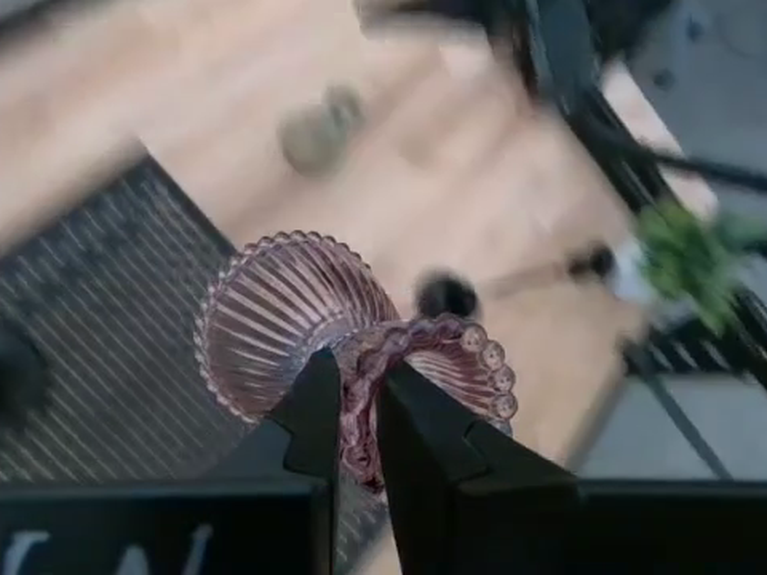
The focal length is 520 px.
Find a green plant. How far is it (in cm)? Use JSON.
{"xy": [694, 246], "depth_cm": 59.4}
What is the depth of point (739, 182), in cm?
63.3
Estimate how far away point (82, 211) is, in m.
0.33
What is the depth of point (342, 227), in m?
0.56
